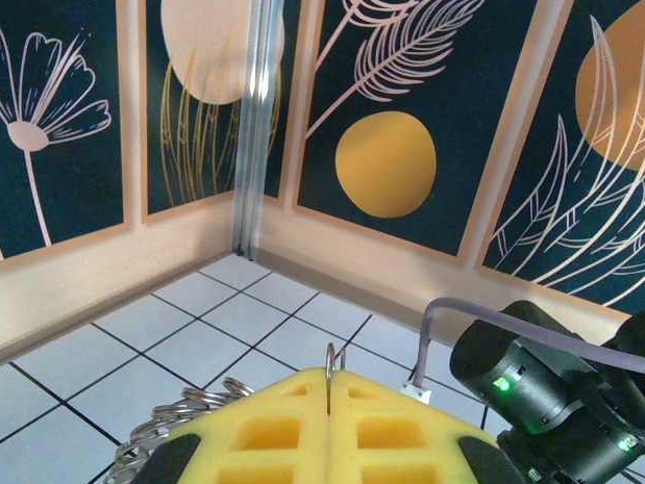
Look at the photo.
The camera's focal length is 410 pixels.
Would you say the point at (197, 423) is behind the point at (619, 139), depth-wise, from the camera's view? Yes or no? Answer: no
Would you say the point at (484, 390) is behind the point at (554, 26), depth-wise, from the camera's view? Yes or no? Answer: no
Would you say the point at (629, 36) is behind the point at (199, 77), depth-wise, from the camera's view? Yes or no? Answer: no
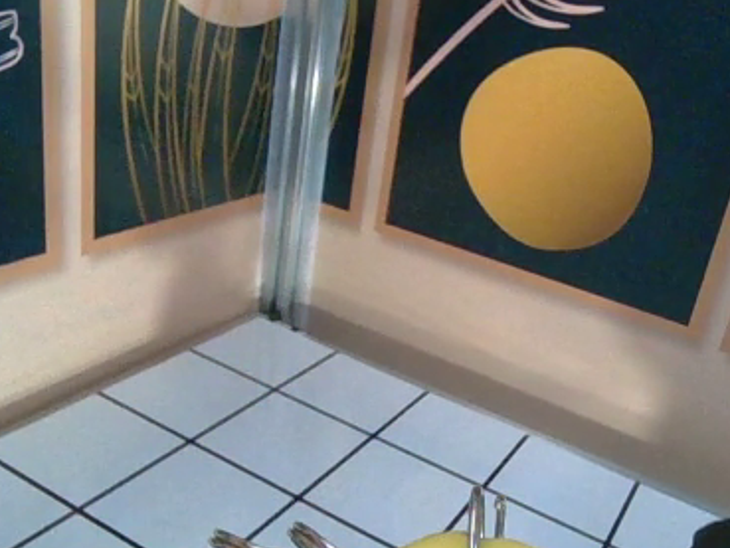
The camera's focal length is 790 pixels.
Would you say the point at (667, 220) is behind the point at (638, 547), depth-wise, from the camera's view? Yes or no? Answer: yes
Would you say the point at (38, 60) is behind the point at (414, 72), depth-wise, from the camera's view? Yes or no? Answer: no
